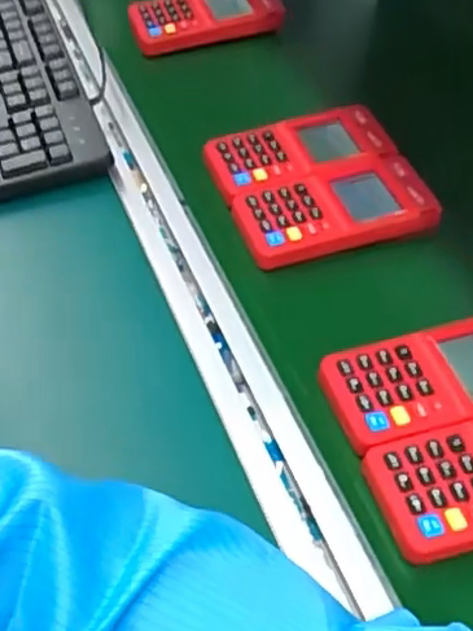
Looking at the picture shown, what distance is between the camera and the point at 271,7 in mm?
808

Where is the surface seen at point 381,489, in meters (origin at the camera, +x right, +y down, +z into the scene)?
(0.080, 0.098, 0.437)

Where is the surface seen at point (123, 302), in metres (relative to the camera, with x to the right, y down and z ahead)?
(-0.138, -0.014, 0.952)

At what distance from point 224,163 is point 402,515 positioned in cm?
32.4

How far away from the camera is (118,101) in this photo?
2.389ft

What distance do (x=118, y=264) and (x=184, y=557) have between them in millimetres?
624

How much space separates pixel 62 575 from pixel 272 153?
0.428 metres

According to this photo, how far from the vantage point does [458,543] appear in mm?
413

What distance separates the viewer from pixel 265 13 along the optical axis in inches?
31.27

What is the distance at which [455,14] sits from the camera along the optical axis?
975 millimetres

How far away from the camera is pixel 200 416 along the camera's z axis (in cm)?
96.8

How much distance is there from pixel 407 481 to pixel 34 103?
0.455 m

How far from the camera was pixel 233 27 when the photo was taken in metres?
0.793

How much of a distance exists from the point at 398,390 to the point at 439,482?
2.57 inches

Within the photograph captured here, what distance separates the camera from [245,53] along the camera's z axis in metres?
1.252

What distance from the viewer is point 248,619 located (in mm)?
321

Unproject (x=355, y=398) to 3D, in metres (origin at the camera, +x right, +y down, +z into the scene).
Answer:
(0.070, 0.051, 0.477)
